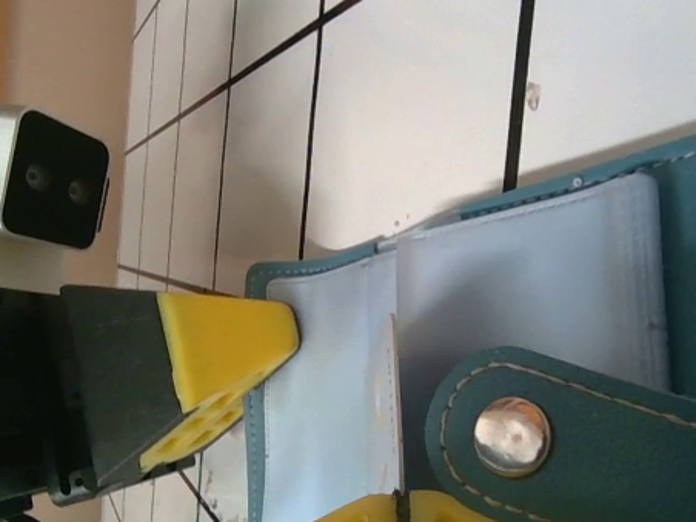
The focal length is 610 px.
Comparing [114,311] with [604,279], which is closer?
[604,279]

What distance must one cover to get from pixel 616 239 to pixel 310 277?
0.353ft

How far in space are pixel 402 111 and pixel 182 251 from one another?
0.229 meters

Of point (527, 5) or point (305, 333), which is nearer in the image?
point (527, 5)

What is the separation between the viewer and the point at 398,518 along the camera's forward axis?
7.8 cm

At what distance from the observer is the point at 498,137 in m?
0.126

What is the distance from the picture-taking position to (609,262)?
91mm

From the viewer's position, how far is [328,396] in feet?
0.550

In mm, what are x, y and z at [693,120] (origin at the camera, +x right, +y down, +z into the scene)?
(51, -21, 88)

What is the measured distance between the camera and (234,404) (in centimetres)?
19.2

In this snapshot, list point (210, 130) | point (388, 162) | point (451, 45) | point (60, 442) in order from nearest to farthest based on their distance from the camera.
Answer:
point (451, 45) < point (388, 162) < point (60, 442) < point (210, 130)

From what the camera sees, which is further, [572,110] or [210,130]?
[210,130]

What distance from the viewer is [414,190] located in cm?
15.2

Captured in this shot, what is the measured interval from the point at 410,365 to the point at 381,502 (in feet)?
0.154

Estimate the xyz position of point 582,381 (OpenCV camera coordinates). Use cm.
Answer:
(2.8, 1.4, 7.0)

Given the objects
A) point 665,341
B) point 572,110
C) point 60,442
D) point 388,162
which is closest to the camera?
point 665,341

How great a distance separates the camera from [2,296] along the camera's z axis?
188 millimetres

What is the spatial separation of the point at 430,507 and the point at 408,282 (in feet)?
0.199

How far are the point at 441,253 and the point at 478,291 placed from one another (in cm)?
1.4

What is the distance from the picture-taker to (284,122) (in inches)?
9.15

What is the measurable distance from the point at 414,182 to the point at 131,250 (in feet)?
1.343

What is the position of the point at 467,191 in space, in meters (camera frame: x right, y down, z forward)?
(0.026, -0.015, 0.134)

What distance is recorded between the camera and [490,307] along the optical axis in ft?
0.365
